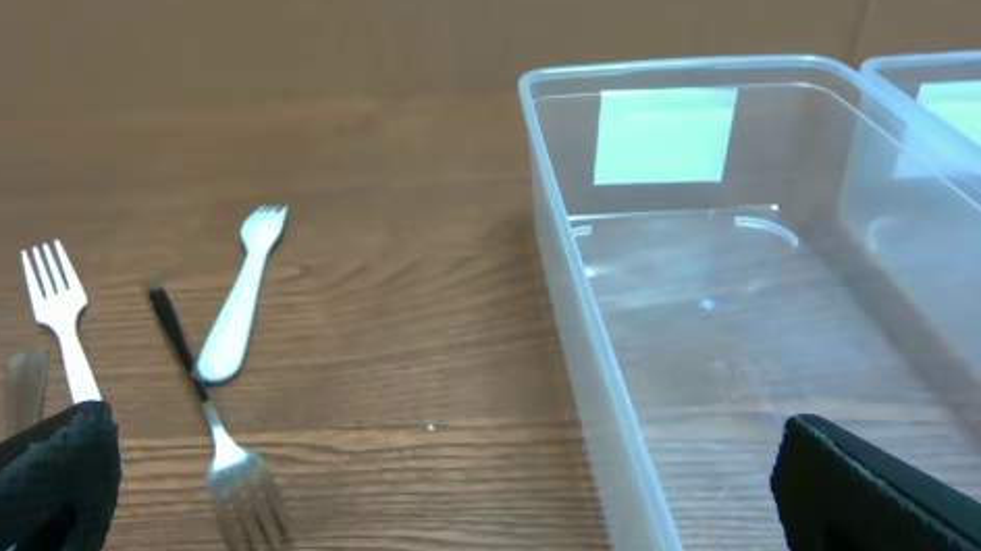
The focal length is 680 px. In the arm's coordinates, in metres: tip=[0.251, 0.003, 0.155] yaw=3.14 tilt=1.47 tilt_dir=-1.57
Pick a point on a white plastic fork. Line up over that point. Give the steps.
White plastic fork: at (59, 298)
Where the gripper would land: below the picture
Offset right in the picture ≈ -0.229 m
Offset up in the picture ≈ 0.232 m
Picture right, in the arm's axes = (cos(yaw), sin(yaw)) = (cos(3.14), sin(3.14)) = (-1.000, 0.002)
Picture up, in the arm's axes = (-sin(yaw), cos(yaw)) = (-0.002, -1.000)
Move = offset right · picture right + offset up · picture up = -0.229 · (-1.000, 0.002) + 0.232 · (-0.002, -1.000) = (0.229, -0.232) m
New position = tip + move = (0.251, 0.003) + (0.229, -0.232) = (0.480, -0.229) m
Length of the move = √(0.229² + (-0.232)²) = 0.326 m
Already lined up (within 0.02 m)? 0.326 ≥ 0.02, so no
